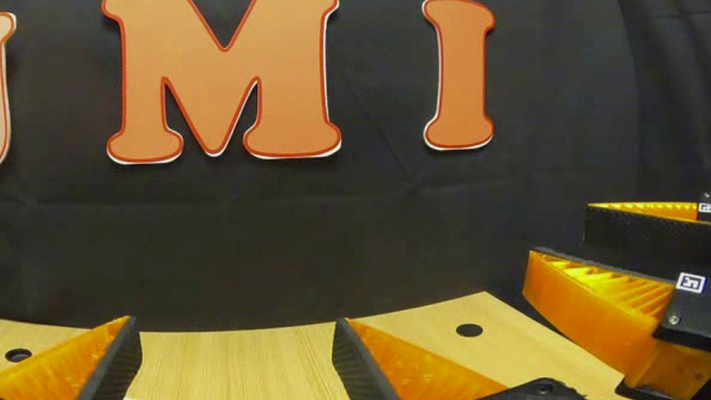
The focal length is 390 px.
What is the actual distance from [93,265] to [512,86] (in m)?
0.94

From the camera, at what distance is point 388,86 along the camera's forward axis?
25.84 inches

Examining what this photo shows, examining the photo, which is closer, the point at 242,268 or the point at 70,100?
the point at 70,100

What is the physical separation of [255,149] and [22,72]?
460mm

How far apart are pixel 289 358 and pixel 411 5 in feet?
2.56

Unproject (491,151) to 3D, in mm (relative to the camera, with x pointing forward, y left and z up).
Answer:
(759, -287, 103)

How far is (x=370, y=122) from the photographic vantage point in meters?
0.66

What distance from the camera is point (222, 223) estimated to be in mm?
639

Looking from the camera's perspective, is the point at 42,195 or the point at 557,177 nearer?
the point at 42,195

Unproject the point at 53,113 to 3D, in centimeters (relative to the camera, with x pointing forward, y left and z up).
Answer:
(48.0, 50.0, 16.1)

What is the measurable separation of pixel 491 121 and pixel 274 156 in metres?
0.45

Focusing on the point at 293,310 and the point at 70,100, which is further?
the point at 293,310

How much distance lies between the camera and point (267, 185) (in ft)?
2.12

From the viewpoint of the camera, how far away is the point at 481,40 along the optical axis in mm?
701

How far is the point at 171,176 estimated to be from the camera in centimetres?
59.0

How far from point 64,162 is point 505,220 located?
89.2 centimetres

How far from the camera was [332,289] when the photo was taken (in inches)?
28.96

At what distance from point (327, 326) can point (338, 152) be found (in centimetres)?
41.6

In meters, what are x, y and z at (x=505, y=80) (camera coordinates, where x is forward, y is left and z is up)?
(0.734, -0.333, 0.263)

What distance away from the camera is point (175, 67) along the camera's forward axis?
1.725 ft

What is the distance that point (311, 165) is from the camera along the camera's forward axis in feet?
2.16
